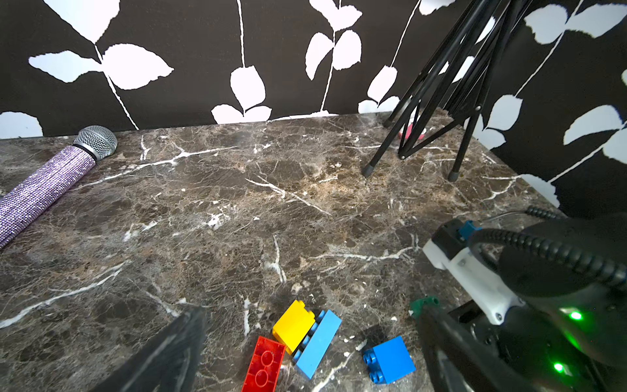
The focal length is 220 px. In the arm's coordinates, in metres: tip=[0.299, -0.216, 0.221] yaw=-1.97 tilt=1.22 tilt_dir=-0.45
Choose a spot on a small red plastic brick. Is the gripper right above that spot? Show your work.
Small red plastic brick: pixel (262, 377)
Spot straight below the gripper: (281, 369)
Offset right in the image ≈ -0.019 m
Offset up in the image ≈ -0.006 m
Image right, in the arm's axes = (cos(yaw), sin(yaw)) = (cos(-1.97), sin(-1.97)) = (-0.389, -0.921)
Image up, in the arm's axes = (-sin(yaw), cos(yaw)) = (0.921, -0.389)
Move = offset right × image right + offset up × image up = -0.019 × (-0.389, -0.921) + (-0.006) × (0.921, -0.389) = (0.002, 0.020) m
New position = tip + move = (0.299, -0.216) + (0.002, 0.020) = (0.301, -0.196) m
Length of the move = √(0.002² + 0.020²) = 0.02010 m
Lined up (within 0.02 m)? 0.02010 ≥ 0.02, so no
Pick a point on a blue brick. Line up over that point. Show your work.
Blue brick: pixel (388, 361)
Spot straight below the gripper: (281, 369)
Offset right in the image ≈ 0.116 m
Offset up in the image ≈ 0.008 m
Image right, in the arm's axes = (cos(yaw), sin(yaw)) = (cos(-1.97), sin(-1.97)) = (-0.389, -0.921)
Image up, in the arm's axes = (-sin(yaw), cos(yaw)) = (0.921, -0.389)
Move = offset right × image right + offset up × image up = 0.116 × (-0.389, -0.921) + 0.008 × (0.921, -0.389) = (-0.038, -0.110) m
New position = tip + move = (0.299, -0.216) + (-0.038, -0.110) = (0.261, -0.326) m
Length of the move = √((-0.038)² + (-0.110)²) = 0.116 m
Lined up already (within 0.02 m)? 0.116 ≥ 0.02, so no
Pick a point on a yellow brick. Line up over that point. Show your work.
Yellow brick: pixel (297, 320)
Spot straight below the gripper: (281, 369)
Offset right in the image ≈ 0.014 m
Offset up in the image ≈ 0.041 m
Image right, in the arm's axes = (cos(yaw), sin(yaw)) = (cos(-1.97), sin(-1.97)) = (-0.389, -0.921)
Image up, in the arm's axes = (-sin(yaw), cos(yaw)) = (0.921, -0.389)
Move = offset right × image right + offset up × image up = 0.014 × (-0.389, -0.921) + 0.041 × (0.921, -0.389) = (0.032, -0.029) m
New position = tip + move = (0.299, -0.216) + (0.032, -0.029) = (0.331, -0.245) m
Length of the move = √(0.032² + (-0.029)²) = 0.043 m
Lined up already (within 0.02 m)? 0.043 ≥ 0.02, so no
